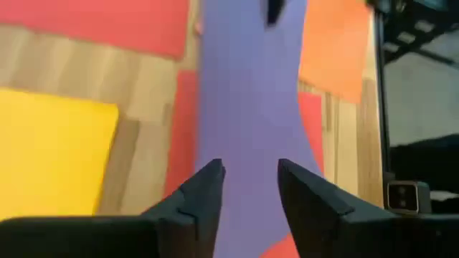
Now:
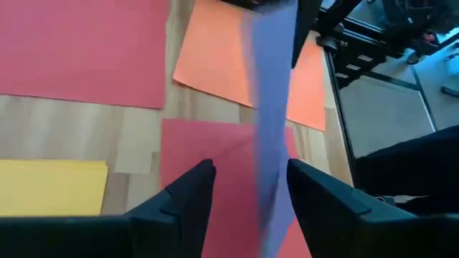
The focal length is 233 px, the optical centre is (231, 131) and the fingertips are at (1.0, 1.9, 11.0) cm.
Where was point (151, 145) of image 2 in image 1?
[165, 95]
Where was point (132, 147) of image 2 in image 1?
[145, 95]
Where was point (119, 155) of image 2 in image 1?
[132, 102]
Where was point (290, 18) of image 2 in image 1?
out of view
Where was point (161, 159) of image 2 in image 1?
[174, 112]
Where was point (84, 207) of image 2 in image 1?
[90, 153]
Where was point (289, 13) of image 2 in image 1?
out of view
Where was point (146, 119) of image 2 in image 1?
[162, 69]
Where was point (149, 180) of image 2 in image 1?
[160, 133]
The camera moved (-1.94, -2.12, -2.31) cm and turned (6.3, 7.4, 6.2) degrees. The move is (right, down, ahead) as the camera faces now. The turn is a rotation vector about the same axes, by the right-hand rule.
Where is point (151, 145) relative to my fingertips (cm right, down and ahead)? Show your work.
Match in image 1: (165, 95)
Lens distortion: small
Without the rotation = (165, 95) rotated by (-6.3, -7.4, -6.2) degrees = (130, 129)
Parallax in x = 130 - 151 = -21 px
Pixels from centre = 130 - 231 = -101 px
Depth = (focal length · move right - pixels from centre · move ahead) / parallax = (233 · (-1.94) - (-101) · (-2.31)) / (-21) = (-452.02 - 233.31) / (-21) = -685.33 / (-21) = 32.6 cm
Right of the camera = (x - centre x) · depth / focal length = (151 - 231) · 32.6 / 233 = -11.2 cm
Down from the camera = (y - centre y) · depth / focal length = (145 - 131) · 32.6 / 233 = 2.0 cm
Offset = (right, down, depth) - fingertips = (-11.2, 2.0, 32.6) - (1.0, 1.9, 11.0) = (-12.2, 0.1, 21.6) cm
Between the fingers? no
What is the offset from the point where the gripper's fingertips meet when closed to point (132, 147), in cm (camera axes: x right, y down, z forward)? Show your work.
Match in image 1: (145, 95)
Lens distortion: small
Without the rotation = (145, 95) rotated by (-6.3, -7.4, -6.2) degrees = (108, 131)
Parallax in x = 108 - 132 = -24 px
Pixels from centre = 108 - 231 = -123 px
Depth = (focal length · move right - pixels from centre · move ahead) / parallax = (233 · (-1.94) - (-123) · (-2.31)) / (-24) = (-452.02 - 284.13) / (-24) = -736.15 / (-24) = 30.7 cm
Right of the camera = (x - centre x) · depth / focal length = (132 - 231) · 30.7 / 233 = -13.0 cm
Down from the camera = (y - centre y) · depth / focal length = (147 - 131) · 30.7 / 233 = 2.1 cm
Offset = (right, down, depth) - fingertips = (-13.0, 2.1, 30.7) - (1.0, 1.9, 11.0) = (-14.0, 0.2, 19.7) cm
Between the fingers? no
